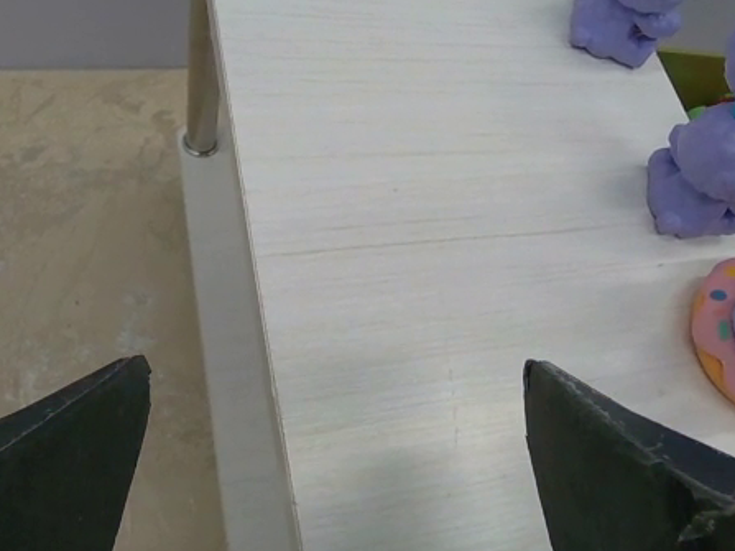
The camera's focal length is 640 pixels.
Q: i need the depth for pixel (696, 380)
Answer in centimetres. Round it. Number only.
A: 22
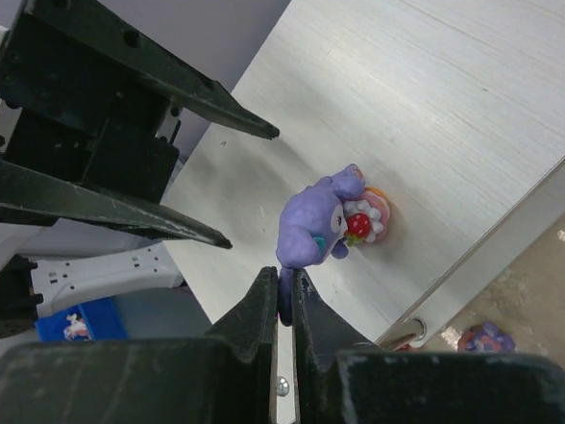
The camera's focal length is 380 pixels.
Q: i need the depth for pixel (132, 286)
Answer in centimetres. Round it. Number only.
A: 53
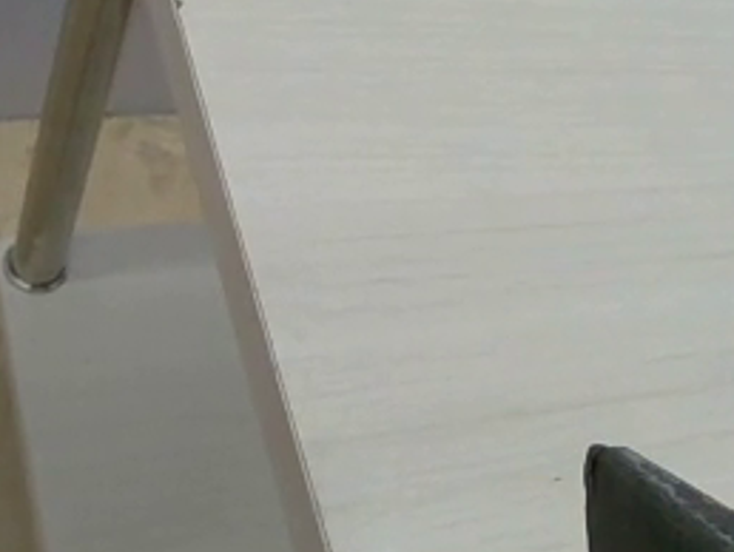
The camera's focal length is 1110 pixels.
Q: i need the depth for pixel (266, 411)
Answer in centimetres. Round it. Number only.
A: 22
